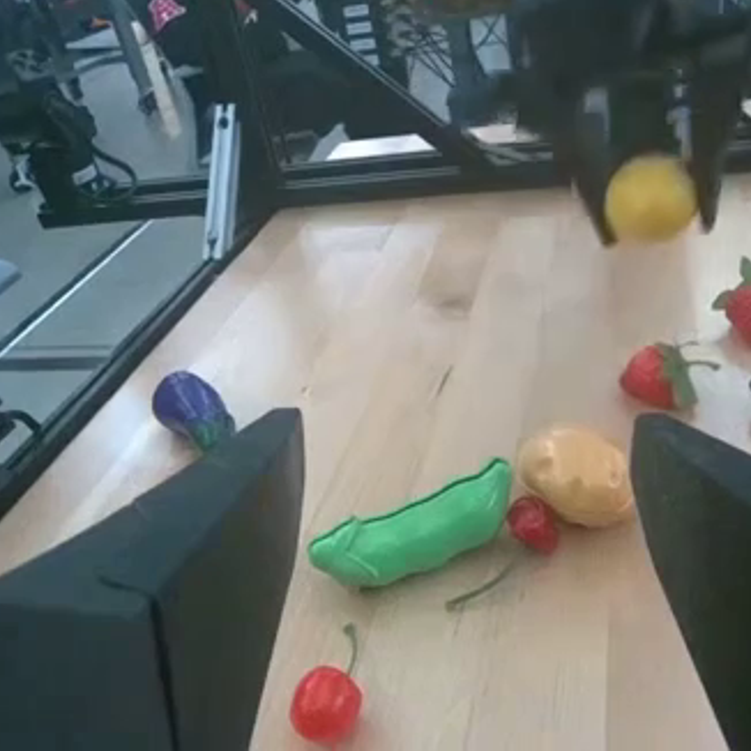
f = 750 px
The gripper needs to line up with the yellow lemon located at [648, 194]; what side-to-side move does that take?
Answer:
I'd say 0.104 meters right.
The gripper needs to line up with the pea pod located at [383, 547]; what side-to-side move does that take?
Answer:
I'd say 0.019 meters left.
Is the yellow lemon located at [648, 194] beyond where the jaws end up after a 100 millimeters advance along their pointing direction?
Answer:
Yep.
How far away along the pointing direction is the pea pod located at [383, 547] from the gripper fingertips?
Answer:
0.166 meters along the approach axis.
